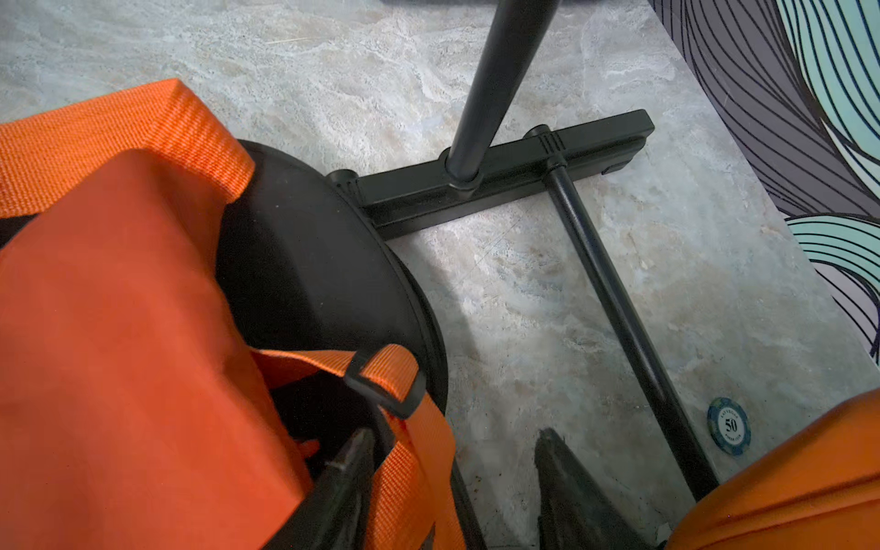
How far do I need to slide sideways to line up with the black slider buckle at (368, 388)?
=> Something like 1.1 in left.
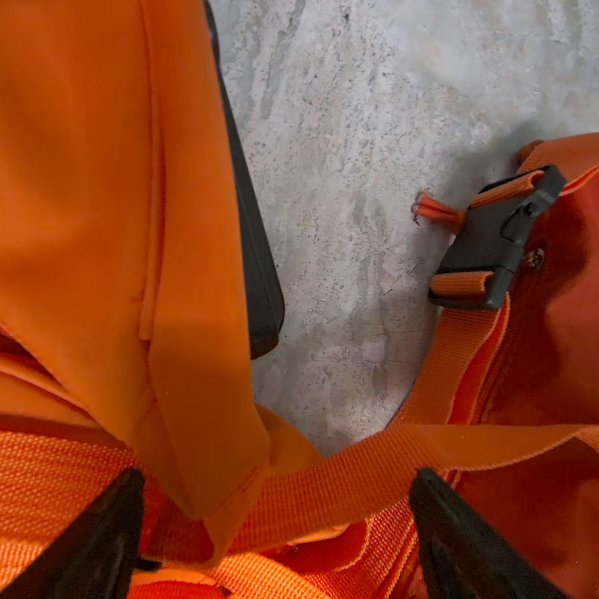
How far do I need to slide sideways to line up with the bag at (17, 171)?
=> Something like 3.2 in left.
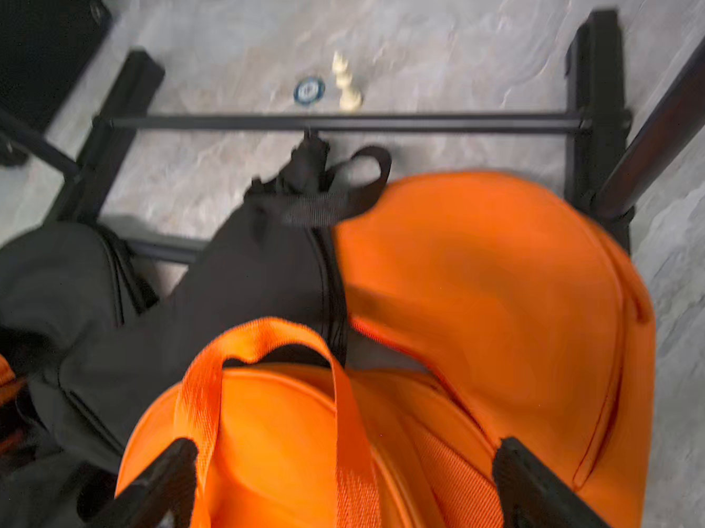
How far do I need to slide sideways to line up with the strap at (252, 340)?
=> Something like 2.1 in left.
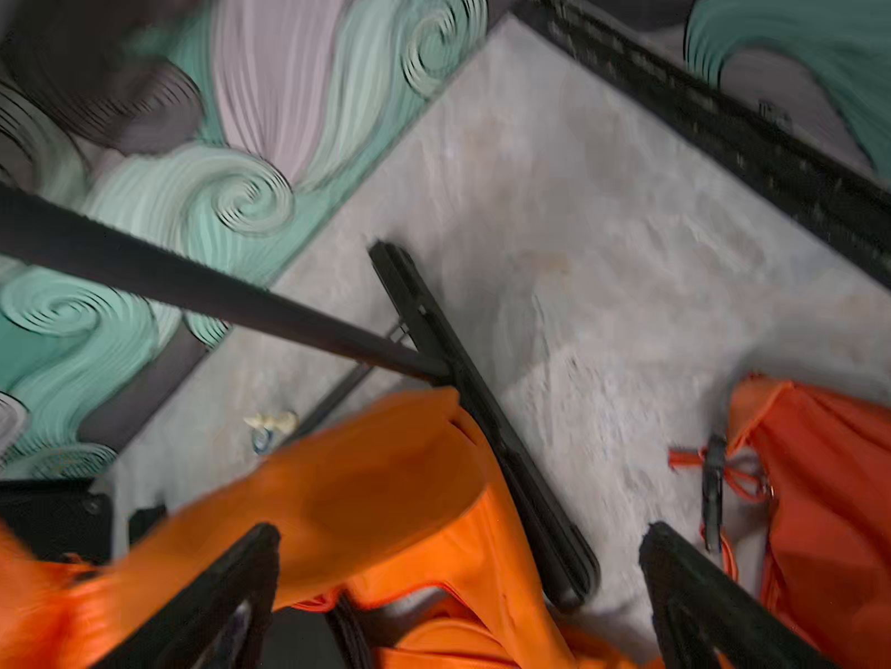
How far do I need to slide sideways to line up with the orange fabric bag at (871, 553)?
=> Something like 8.2 in right.
